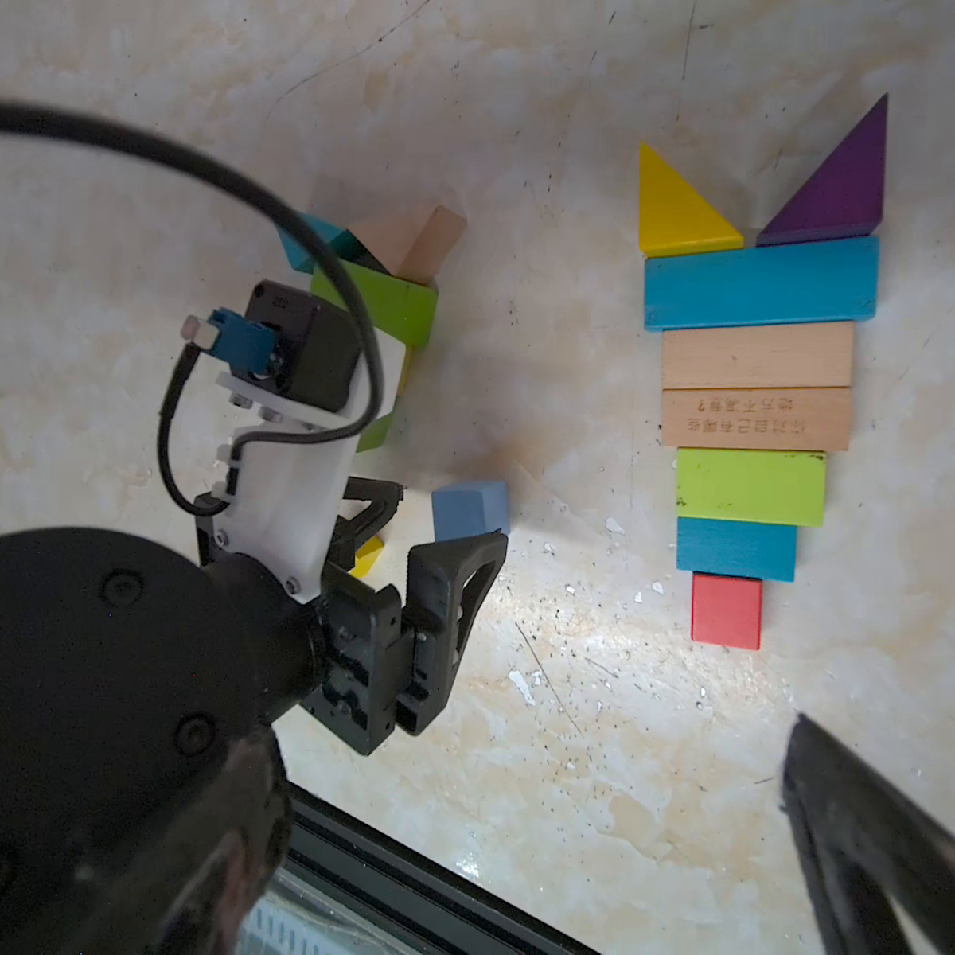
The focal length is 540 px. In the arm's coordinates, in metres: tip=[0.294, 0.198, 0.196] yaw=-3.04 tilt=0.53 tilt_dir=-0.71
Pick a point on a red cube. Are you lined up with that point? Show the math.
Red cube: at (727, 610)
Where the gripper would land: (672, 540)
Error right in the picture ≈ 0.027 m
Error up in the picture ≈ -0.026 m
Picture right, in the arm's axes = (cos(yaw), sin(yaw)) = (cos(-3.04), sin(-3.04)) = (-0.995, -0.101)
Picture up, in the arm's axes = (-sin(yaw), cos(yaw)) = (0.101, -0.995)
Move = error right · picture right + error up · picture up = 0.027 · (-0.995, -0.101) + (-0.026) · (0.101, -0.995) = (-0.029, 0.023) m
New position = tip + move = (0.294, 0.198) + (-0.029, 0.023) = (0.265, 0.221) m
Distance to move = √((-0.029)² + 0.023²) = 0.037 m
Lined up (within 0.02 m)? 0.037 ≥ 0.02, so no
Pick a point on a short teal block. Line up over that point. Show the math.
Short teal block: at (736, 547)
Where the gripper would land: (672, 540)
Error right in the picture ≈ 0.029 m
Error up in the picture ≈ 0.002 m
Picture right, in the arm's axes = (cos(yaw), sin(yaw)) = (cos(-3.04), sin(-3.04)) = (-0.995, -0.101)
Picture up, in the arm's axes = (-sin(yaw), cos(yaw)) = (0.101, -0.995)
Move = error right · picture right + error up · picture up = 0.029 · (-0.995, -0.101) + 0.002 · (0.101, -0.995) = (-0.029, -0.005) m
New position = tip + move = (0.294, 0.198) + (-0.029, -0.005) = (0.265, 0.193) m
Distance to move = √((-0.029)² + (-0.005)²) = 0.029 m
Lined up before the move (within 0.02 m)? 0.029 ≥ 0.02, so no
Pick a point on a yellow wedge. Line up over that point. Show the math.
Yellow wedge: at (680, 206)
Where the gripper would land: (672, 540)
Error right in the picture ≈ 0.004 m
Error up in the picture ≈ 0.137 m
Picture right, in the arm's axes = (cos(yaw), sin(yaw)) = (cos(-3.04), sin(-3.04)) = (-0.995, -0.101)
Picture up, in the arm's axes = (-sin(yaw), cos(yaw)) = (0.101, -0.995)
Move = error right · picture right + error up · picture up = 0.004 · (-0.995, -0.101) + 0.137 · (0.101, -0.995) = (0.010, -0.137) m
New position = tip + move = (0.294, 0.198) + (0.010, -0.137) = (0.304, 0.061) m
Distance to move = √(0.010² + (-0.137)²) = 0.137 m
Lined up before the move (within 0.02 m)? 0.137 ≥ 0.02, so no
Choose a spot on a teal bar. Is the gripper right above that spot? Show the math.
Teal bar: at (761, 282)
Where the gripper would land: (672, 540)
Error right in the picture ≈ 0.036 m
Error up in the picture ≈ 0.109 m
Picture right, in the arm's axes = (cos(yaw), sin(yaw)) = (cos(-3.04), sin(-3.04)) = (-0.995, -0.101)
Picture up, in the arm's axes = (-sin(yaw), cos(yaw)) = (0.101, -0.995)
Move = error right · picture right + error up · picture up = 0.036 · (-0.995, -0.101) + 0.109 · (0.101, -0.995) = (-0.025, -0.112) m
New position = tip + move = (0.294, 0.198) + (-0.025, -0.112) = (0.269, 0.086) m
Distance to move = √((-0.025)² + (-0.112)²) = 0.115 m
Lined up (within 0.02 m)? 0.115 ≥ 0.02, so no
